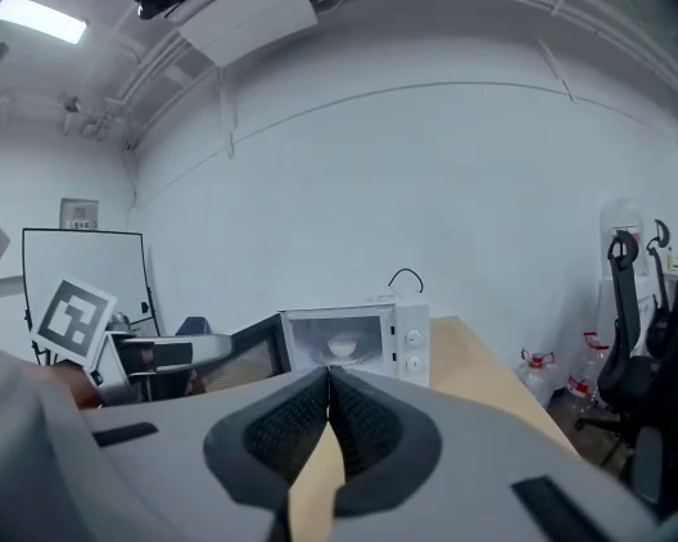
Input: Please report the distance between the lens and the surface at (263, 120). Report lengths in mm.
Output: 1067 millimeters
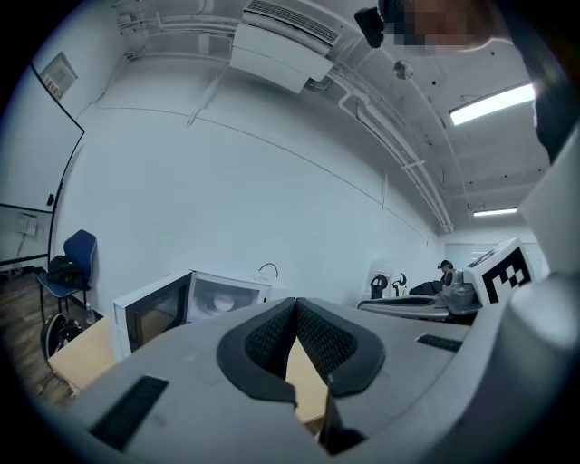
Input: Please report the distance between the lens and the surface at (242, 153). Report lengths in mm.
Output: 1046 millimeters
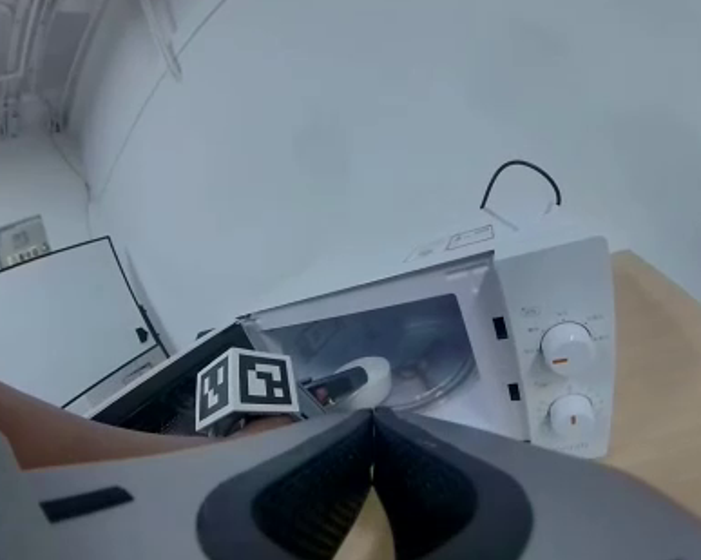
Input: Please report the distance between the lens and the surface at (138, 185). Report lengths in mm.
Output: 1337 millimeters
